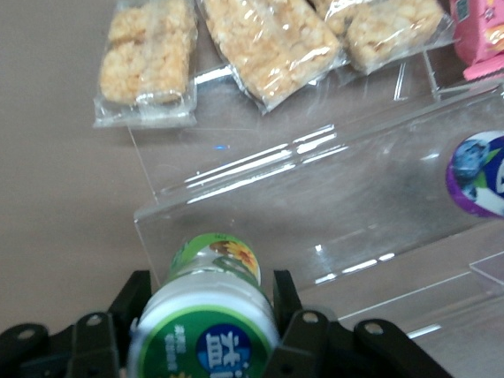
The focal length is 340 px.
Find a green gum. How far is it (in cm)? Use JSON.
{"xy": [206, 320], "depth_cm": 11.2}
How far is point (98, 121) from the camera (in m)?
0.229
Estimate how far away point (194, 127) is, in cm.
28.2
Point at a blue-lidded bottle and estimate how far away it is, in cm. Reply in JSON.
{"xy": [484, 176], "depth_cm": 17.0}
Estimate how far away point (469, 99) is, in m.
0.200
